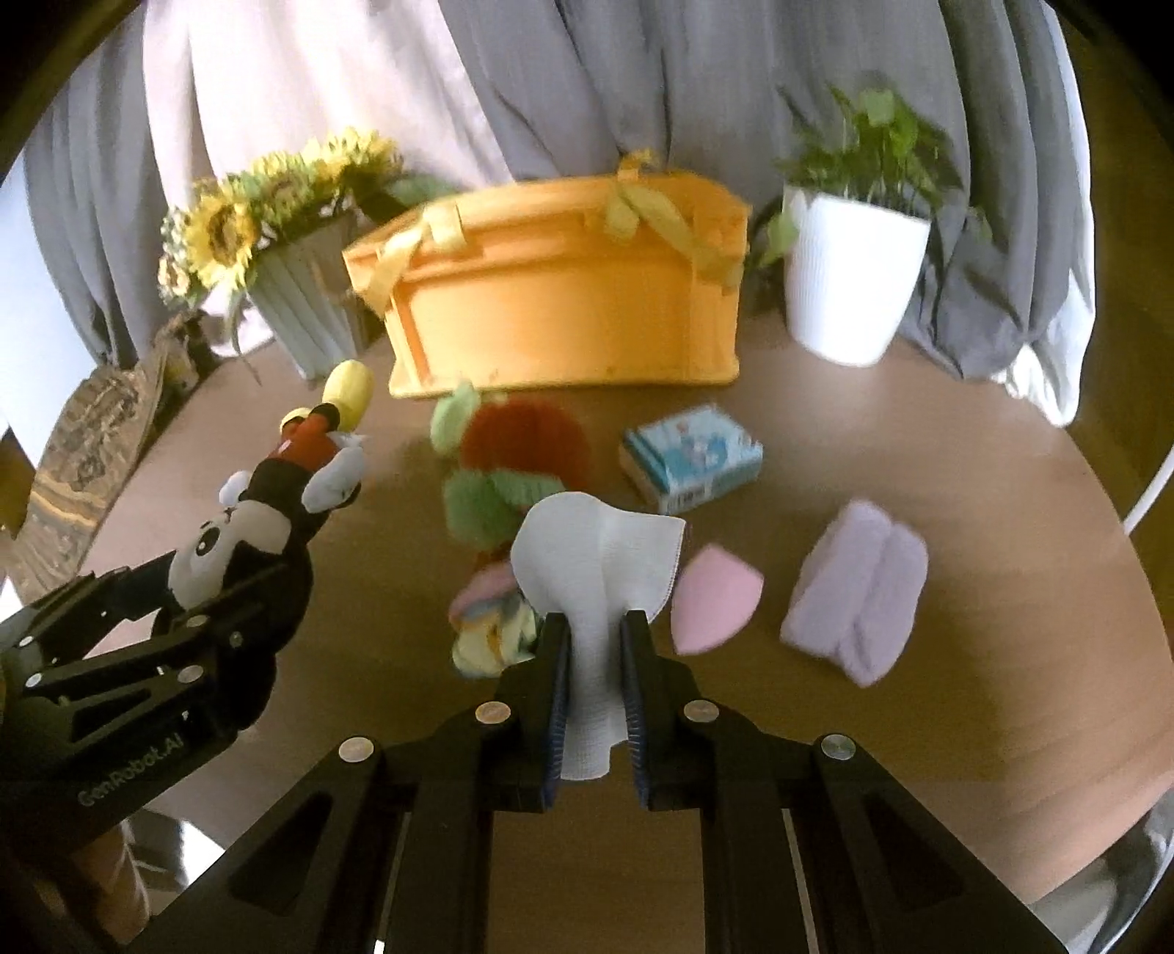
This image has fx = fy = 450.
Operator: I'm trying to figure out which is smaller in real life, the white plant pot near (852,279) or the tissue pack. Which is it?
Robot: the tissue pack
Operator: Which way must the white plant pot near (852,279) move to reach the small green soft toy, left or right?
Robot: left
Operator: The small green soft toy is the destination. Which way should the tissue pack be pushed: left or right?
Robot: left
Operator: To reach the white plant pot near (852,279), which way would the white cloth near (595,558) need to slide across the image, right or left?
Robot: right
